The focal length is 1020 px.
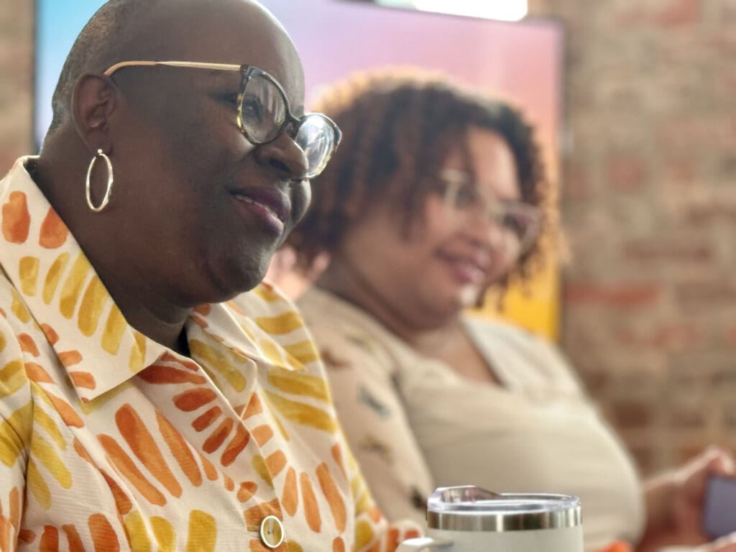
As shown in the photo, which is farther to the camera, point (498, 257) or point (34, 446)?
point (498, 257)

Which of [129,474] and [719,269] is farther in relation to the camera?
[719,269]

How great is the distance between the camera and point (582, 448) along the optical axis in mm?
1805

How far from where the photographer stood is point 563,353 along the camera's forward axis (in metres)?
2.64

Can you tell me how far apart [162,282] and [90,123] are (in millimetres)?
134

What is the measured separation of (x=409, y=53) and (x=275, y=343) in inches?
60.1

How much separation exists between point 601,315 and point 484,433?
41.1 inches

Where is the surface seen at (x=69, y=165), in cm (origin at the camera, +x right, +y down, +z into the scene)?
(-23, -9, 79)

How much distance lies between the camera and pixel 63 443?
0.68 meters

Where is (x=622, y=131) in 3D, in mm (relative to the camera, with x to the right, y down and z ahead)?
(671, -383, 2688)

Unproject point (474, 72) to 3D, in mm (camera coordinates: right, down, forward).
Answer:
(254, -487, 2441)

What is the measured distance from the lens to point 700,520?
185 centimetres

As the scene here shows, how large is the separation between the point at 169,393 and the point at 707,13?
91.5 inches

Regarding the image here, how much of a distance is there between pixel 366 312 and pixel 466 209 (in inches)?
12.6

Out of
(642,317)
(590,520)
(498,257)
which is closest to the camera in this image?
(590,520)

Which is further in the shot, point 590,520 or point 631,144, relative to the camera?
point 631,144

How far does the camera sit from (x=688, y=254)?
8.79 feet

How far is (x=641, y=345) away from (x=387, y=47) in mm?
1032

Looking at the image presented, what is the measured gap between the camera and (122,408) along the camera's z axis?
747 millimetres

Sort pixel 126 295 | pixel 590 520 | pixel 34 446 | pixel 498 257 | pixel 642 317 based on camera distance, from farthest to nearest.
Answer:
pixel 642 317, pixel 498 257, pixel 590 520, pixel 126 295, pixel 34 446

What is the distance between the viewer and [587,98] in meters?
2.69

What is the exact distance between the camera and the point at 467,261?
1.98m

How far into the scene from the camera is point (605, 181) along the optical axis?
106 inches
